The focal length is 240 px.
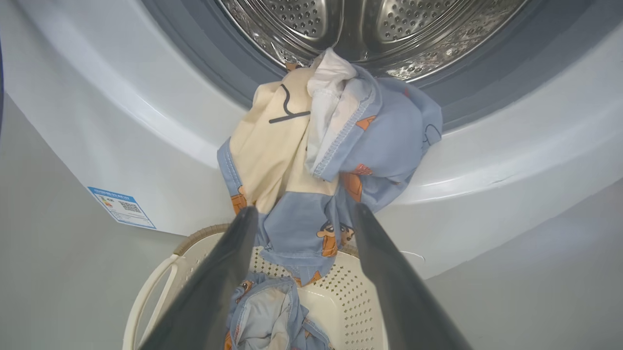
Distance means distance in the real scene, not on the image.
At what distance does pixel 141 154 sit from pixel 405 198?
0.289 m

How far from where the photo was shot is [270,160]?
20.0 centimetres

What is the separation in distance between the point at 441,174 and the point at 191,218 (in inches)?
13.52

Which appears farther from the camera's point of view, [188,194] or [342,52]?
[342,52]

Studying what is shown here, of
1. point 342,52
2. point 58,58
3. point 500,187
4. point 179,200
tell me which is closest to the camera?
point 58,58

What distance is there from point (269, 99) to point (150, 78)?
3.94 inches

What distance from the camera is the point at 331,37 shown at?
0.454 metres

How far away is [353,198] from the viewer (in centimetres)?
21.4

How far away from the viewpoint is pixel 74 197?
1.421 ft

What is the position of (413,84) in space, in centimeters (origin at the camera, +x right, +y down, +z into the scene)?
(10.6, -8.8, 23.7)

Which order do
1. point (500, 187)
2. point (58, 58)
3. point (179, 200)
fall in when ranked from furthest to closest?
point (179, 200), point (500, 187), point (58, 58)

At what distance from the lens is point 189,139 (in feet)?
0.773

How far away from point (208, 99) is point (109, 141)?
12.5 cm

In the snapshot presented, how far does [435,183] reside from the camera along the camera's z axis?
0.824ft

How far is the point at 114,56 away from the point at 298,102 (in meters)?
0.148

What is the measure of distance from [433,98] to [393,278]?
0.187 meters

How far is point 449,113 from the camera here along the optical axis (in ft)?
0.630

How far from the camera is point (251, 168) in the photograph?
204 mm

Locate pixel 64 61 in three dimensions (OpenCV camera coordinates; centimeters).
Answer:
(-18.5, -8.4, 17.1)

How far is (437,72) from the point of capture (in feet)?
0.749

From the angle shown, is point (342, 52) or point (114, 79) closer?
point (114, 79)

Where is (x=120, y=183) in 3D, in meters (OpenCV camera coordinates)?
(-0.241, 0.016, 0.302)

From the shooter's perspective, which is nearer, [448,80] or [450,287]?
[448,80]
